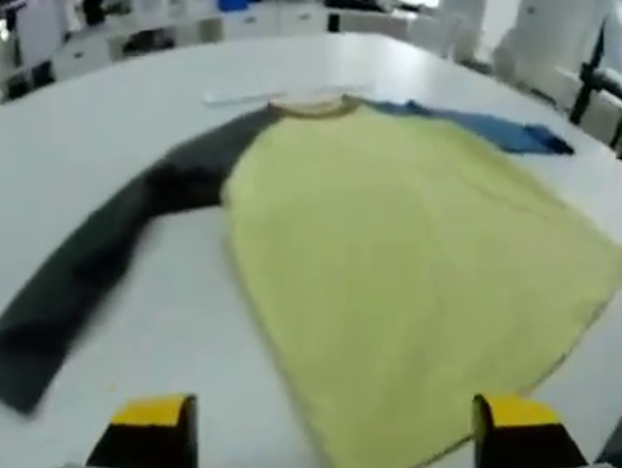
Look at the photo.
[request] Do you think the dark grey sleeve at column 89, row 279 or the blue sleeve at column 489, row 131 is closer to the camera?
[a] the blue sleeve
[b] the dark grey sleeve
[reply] b
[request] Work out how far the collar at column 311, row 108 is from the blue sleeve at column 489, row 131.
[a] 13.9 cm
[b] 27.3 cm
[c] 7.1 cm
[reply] b
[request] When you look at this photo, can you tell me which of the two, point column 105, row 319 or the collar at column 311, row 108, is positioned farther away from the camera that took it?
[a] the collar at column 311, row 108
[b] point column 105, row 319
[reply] a
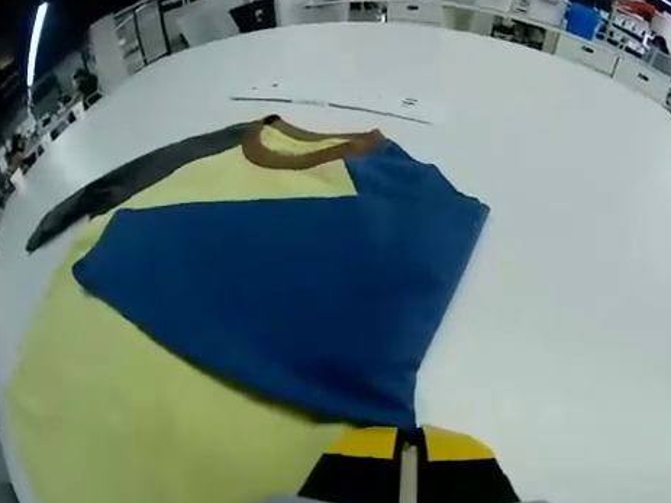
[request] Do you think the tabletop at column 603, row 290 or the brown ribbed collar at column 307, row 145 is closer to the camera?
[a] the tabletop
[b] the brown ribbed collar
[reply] a
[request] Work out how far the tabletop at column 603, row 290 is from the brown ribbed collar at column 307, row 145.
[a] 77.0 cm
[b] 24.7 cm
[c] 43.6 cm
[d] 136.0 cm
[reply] b
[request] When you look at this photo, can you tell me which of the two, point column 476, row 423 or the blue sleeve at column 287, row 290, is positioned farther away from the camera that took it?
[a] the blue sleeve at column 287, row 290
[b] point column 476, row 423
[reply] a
